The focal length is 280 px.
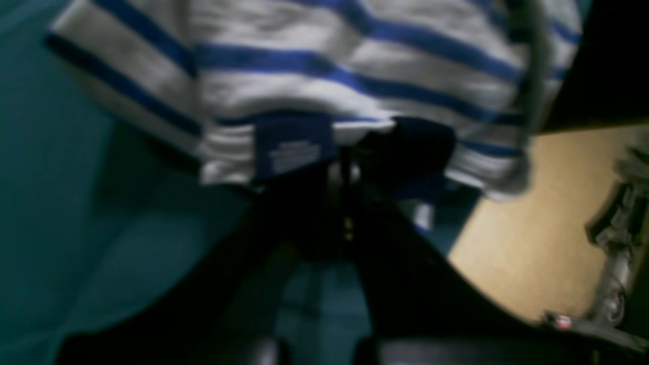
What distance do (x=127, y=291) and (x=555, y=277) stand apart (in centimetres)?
169.0

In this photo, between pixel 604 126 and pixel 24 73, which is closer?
pixel 24 73

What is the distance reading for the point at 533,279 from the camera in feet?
4.104

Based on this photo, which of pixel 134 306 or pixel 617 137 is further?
pixel 617 137

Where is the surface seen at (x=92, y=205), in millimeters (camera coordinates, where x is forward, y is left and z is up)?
(116, 101, -9)

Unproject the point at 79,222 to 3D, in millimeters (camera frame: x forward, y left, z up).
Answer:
(115, 106, -16)

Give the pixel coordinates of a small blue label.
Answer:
(294, 149)

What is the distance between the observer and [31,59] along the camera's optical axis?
0.352 feet

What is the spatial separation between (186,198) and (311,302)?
8.2 cm

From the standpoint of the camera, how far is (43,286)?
0.371 ft

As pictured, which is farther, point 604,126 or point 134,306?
point 604,126

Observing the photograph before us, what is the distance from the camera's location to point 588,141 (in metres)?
1.278

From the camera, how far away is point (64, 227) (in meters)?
0.113

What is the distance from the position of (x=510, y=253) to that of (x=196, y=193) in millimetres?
1400

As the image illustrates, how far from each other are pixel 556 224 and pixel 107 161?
163.3cm

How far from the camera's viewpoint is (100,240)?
0.387 ft

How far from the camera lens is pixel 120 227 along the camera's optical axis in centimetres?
12.0

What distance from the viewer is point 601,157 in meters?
1.310
